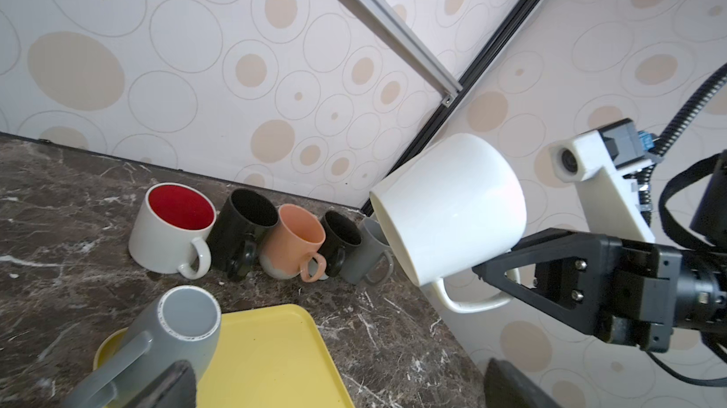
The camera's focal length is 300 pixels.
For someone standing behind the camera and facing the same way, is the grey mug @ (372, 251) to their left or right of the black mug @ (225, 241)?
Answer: right
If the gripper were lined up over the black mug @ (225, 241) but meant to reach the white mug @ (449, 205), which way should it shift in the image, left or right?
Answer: right
